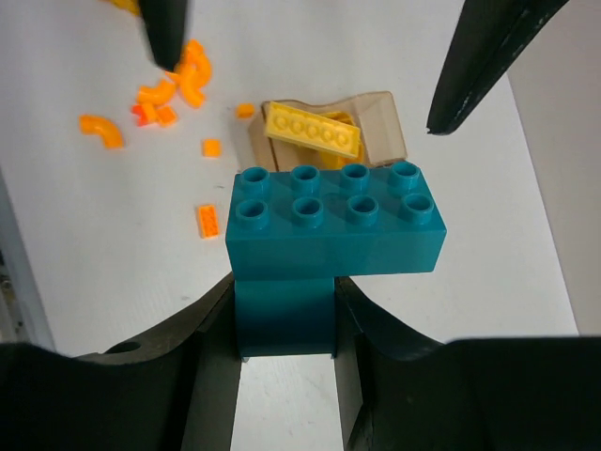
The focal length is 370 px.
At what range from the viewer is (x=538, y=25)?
3.53 inches

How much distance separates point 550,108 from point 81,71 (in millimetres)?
624

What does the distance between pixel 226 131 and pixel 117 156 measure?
0.370 ft

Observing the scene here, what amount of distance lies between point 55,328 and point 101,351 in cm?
4.4

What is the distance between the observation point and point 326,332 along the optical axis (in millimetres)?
120

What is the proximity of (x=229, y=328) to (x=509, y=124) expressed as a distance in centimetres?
62.6

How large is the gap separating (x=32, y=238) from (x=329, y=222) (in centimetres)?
32.5

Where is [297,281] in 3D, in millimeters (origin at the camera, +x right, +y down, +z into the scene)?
(-2, 17, 118)

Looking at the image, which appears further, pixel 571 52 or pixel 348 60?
pixel 571 52

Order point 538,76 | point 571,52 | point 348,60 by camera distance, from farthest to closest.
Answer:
point 538,76 > point 571,52 > point 348,60

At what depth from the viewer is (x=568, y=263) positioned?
0.60m

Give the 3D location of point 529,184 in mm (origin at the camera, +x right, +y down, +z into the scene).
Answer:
(366, -70, 593)

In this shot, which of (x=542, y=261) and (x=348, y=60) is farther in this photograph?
(x=542, y=261)

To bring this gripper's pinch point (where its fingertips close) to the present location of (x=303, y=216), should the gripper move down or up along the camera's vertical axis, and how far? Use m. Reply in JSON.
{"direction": "up", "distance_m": 0.023}

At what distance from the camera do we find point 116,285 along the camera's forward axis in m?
0.34

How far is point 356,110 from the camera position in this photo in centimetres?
46.7

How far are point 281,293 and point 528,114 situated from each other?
2.072 feet

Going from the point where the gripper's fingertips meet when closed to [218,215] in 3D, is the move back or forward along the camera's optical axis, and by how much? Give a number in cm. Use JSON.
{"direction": "forward", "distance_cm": 24.1}

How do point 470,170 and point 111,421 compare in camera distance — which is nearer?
point 111,421

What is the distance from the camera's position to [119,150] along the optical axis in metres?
0.36

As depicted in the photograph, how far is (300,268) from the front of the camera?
0.11m

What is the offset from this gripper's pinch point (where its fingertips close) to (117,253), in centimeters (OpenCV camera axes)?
(-16.9, 0.4, 19.9)

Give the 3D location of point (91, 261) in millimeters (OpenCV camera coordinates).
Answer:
(-194, 31, 339)

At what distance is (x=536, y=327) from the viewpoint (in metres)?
0.57

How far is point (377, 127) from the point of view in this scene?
47.5 cm

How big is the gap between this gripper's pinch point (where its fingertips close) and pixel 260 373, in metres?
0.28

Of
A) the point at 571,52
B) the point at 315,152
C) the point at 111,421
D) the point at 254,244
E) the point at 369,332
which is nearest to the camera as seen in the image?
the point at 111,421
